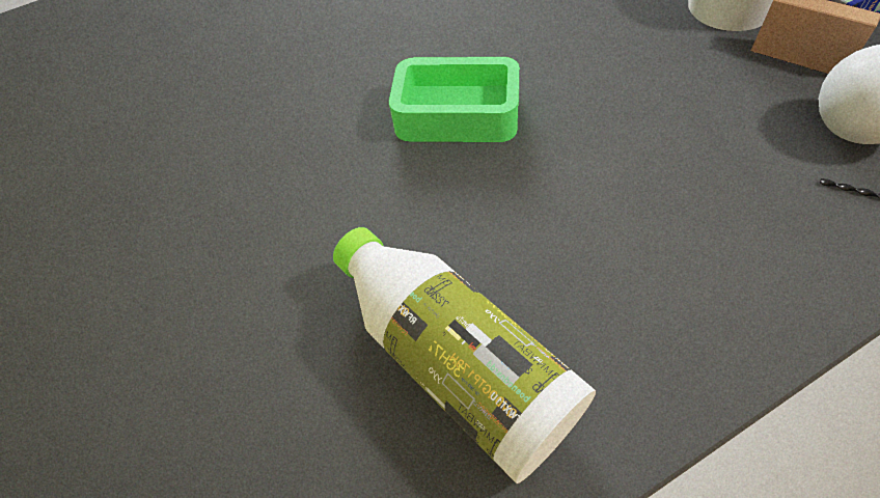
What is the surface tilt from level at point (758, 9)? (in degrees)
83

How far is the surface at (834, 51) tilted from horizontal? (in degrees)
90

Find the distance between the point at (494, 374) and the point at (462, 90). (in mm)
271

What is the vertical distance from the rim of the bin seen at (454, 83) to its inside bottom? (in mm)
22

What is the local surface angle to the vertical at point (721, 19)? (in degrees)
7

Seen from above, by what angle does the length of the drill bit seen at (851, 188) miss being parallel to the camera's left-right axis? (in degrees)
25

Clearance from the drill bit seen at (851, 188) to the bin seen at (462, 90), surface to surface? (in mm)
216

